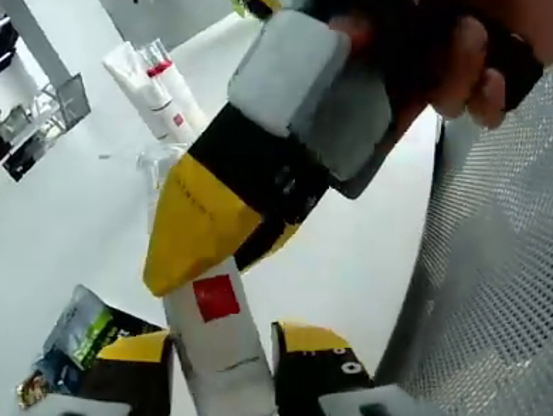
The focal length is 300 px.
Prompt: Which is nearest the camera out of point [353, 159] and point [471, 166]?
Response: Point [353, 159]

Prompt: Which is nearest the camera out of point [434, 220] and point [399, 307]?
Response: Point [399, 307]

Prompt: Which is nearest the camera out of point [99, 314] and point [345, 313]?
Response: Point [345, 313]

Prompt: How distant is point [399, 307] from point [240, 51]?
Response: 76.5 centimeters

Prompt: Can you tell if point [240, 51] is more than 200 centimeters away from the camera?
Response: No

